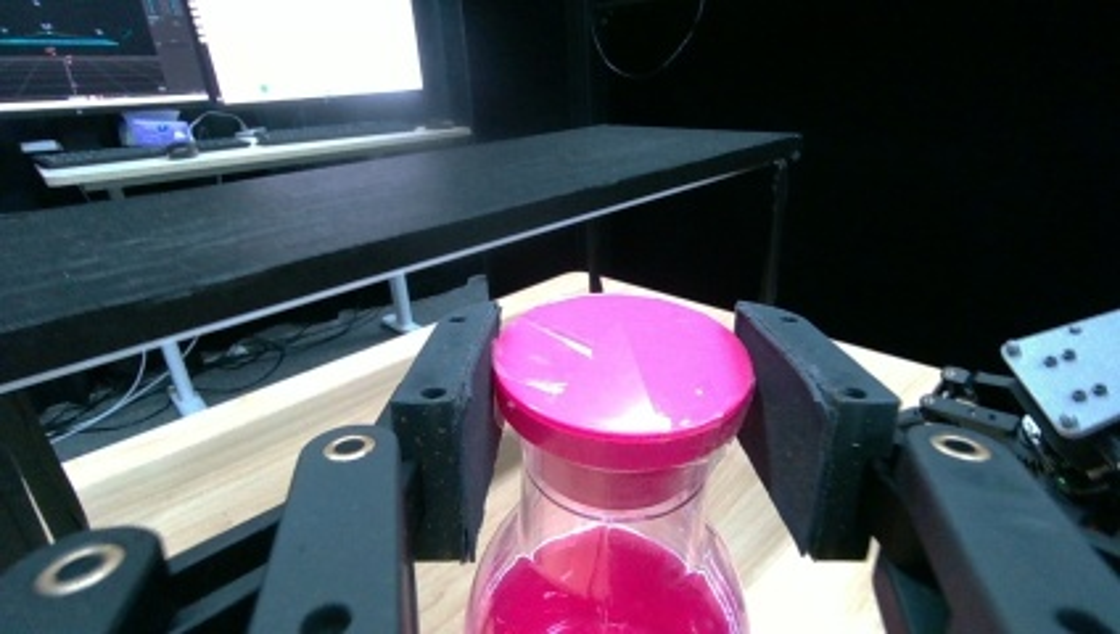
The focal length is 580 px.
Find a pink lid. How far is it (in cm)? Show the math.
Position in the image: (624, 373)
Edges: (497, 381), (754, 381)
Size in pixels = 754 - 497 = 257 px
Physical size ≈ 3.7 cm
Depth = focal length × physical size / size in pixels = 580 × 3.7 / 257 = 8.4 cm
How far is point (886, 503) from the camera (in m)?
0.069
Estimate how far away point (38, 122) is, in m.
1.431
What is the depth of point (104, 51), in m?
1.416
